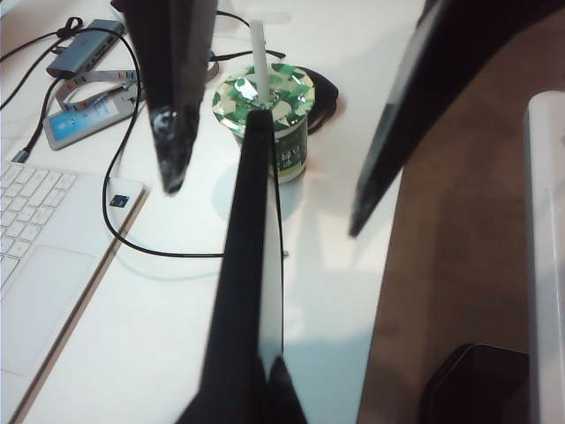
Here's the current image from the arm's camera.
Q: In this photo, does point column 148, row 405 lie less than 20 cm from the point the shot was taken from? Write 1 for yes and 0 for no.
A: 0
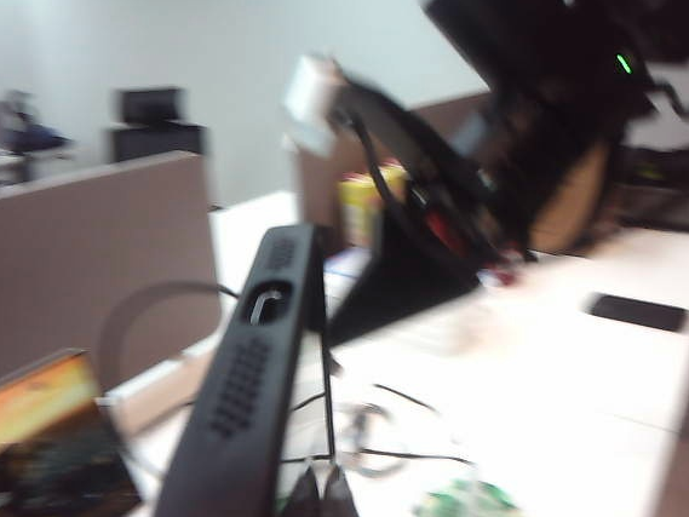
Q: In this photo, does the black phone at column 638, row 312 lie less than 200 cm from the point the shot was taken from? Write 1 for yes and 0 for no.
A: 1
